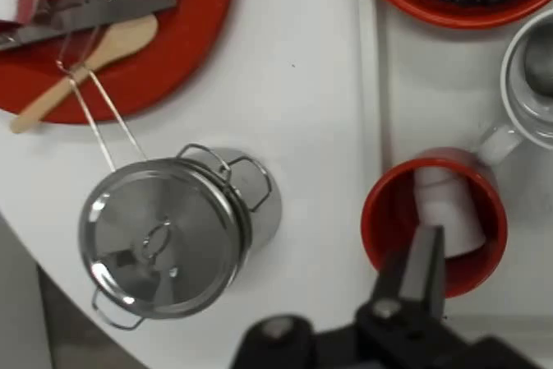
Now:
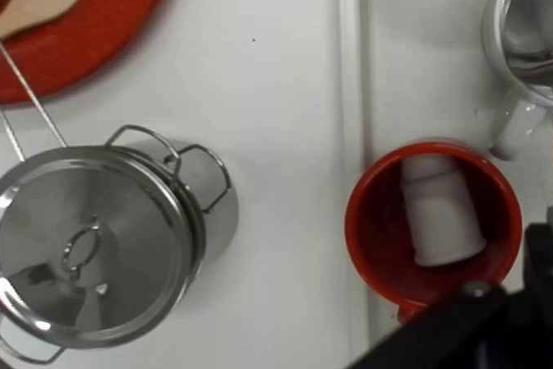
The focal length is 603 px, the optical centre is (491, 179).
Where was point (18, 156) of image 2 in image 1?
[110, 167]
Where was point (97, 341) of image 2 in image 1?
[168, 313]
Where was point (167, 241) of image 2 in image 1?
[220, 236]
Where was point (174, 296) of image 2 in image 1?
[226, 279]
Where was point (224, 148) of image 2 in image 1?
[270, 155]
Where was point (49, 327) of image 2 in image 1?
[133, 301]
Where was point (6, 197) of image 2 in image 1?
[100, 202]
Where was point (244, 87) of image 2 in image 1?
[286, 105]
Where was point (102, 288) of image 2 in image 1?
[173, 271]
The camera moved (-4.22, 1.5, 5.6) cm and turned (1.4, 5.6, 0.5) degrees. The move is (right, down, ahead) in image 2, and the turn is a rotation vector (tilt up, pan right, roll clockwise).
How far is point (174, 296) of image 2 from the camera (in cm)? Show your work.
Match in image 1: (226, 279)
Lens distortion: small
Corrected for the turn = (226, 279) rotated by (-1.4, -5.6, -0.5) degrees = (152, 302)
Disparity in x = 152 - 174 = -22 px
Pixels from centre = 152 - 491 = -339 px
Depth = (focal length * move right - pixels from centre * move ahead) / disparity = (603 * (-4.22) - (-339) * 5.6) / (-22) = (-2544.66 - (-1898.4)) / (-22) = -646.26 / (-22) = 29.4 cm
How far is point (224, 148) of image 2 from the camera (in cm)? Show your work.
Match in image 1: (270, 155)
Lens distortion: small
Corrected for the turn = (270, 155) rotated by (-1.4, -5.6, -0.5) degrees = (200, 171)
Disparity in x = 200 - 224 = -24 px
Pixels from centre = 200 - 491 = -291 px
Depth = (focal length * move right - pixels from centre * move ahead) / disparity = (603 * (-4.22) - (-291) * 5.6) / (-24) = (-2544.66 - (-1629.6)) / (-24) = -915.06 / (-24) = 38.1 cm
